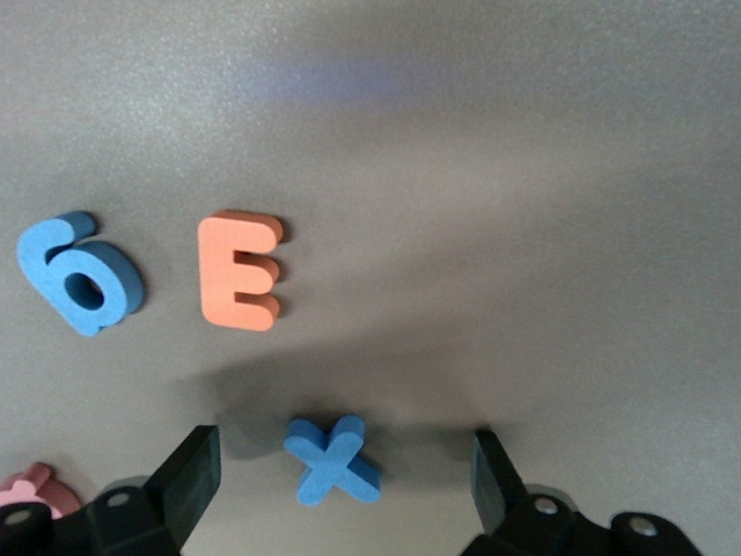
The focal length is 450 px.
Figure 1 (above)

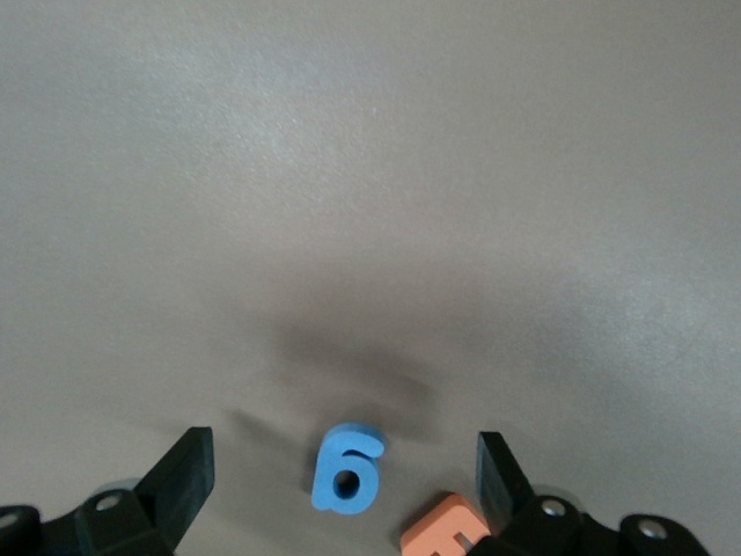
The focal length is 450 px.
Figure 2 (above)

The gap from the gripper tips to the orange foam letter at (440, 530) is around 47 mm.
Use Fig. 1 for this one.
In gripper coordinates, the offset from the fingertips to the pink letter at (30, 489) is 113 mm to the left, 12 mm down and 5 mm back.
